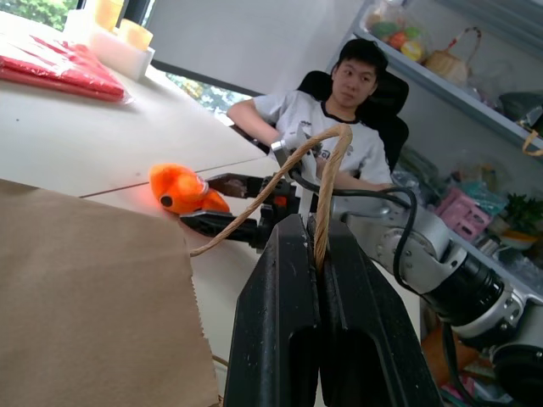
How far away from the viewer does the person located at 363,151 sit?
113.3 cm
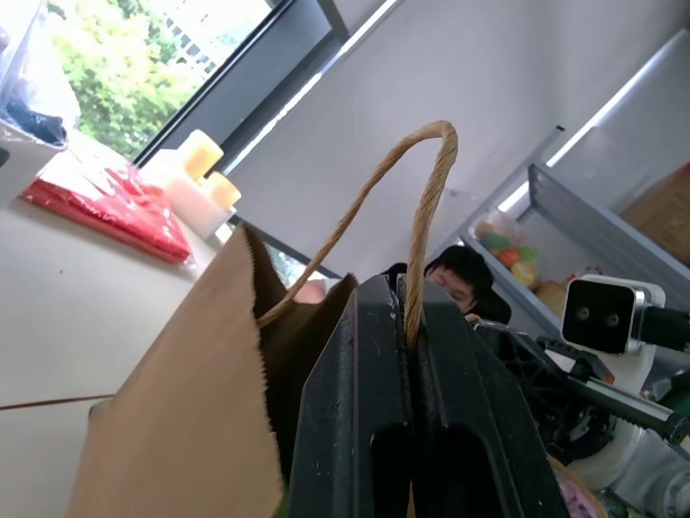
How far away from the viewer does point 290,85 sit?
107.1 cm
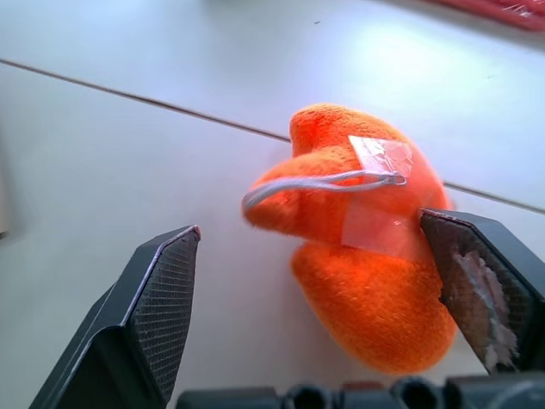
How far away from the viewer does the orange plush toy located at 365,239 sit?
10.1 cm
